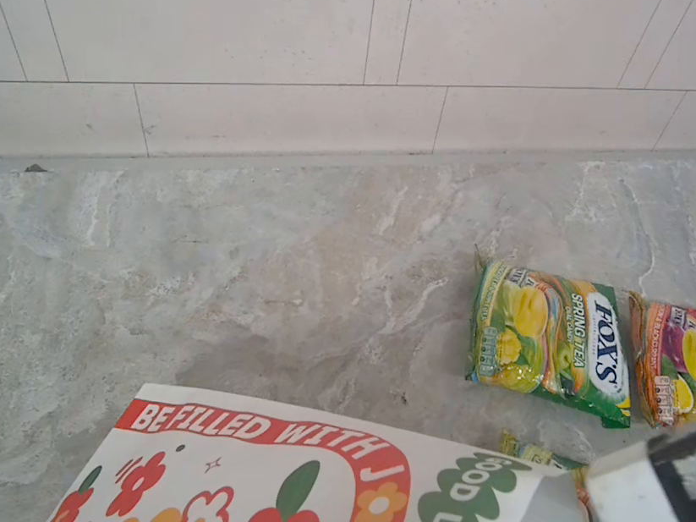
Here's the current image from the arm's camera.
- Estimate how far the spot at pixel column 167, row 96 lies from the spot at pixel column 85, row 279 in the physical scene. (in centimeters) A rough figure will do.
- Approx. 20 cm
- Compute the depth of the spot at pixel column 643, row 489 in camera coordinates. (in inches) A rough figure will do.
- Approx. 6 in
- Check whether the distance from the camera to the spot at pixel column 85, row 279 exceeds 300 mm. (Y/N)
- Y
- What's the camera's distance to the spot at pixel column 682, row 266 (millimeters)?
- Approx. 597 mm
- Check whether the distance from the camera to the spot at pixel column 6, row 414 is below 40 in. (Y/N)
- Y
